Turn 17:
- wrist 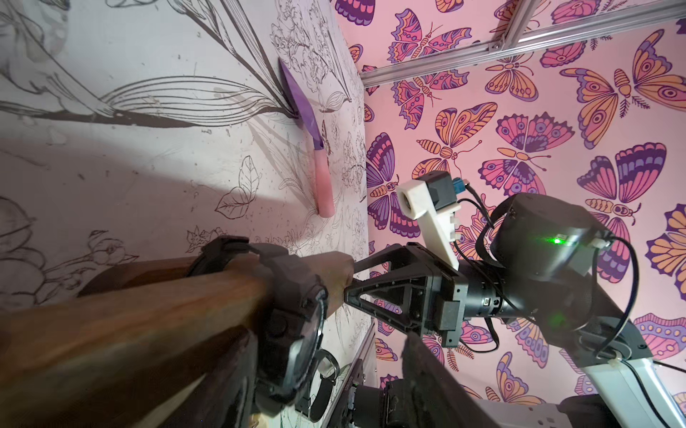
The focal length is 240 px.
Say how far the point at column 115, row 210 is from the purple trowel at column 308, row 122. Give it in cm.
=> 22.1 centimeters
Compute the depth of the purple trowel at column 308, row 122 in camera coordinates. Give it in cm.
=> 30.4 centimeters
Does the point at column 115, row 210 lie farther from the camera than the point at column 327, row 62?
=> no
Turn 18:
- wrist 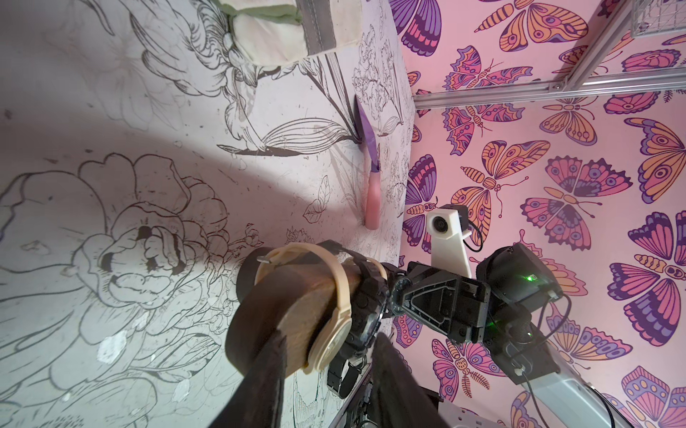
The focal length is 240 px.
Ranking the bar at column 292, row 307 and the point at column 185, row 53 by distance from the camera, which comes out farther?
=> the point at column 185, row 53
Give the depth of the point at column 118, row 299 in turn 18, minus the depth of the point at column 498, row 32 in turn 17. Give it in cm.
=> -52.7 centimeters
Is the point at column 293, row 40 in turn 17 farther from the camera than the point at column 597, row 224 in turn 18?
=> no
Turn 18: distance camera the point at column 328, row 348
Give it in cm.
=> 12.4 centimeters
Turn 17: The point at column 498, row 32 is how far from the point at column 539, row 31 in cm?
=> 9.6 centimeters
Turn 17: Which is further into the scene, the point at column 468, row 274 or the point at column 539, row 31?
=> the point at column 539, row 31
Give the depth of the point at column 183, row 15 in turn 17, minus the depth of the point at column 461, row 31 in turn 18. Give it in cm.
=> -38.6 centimeters
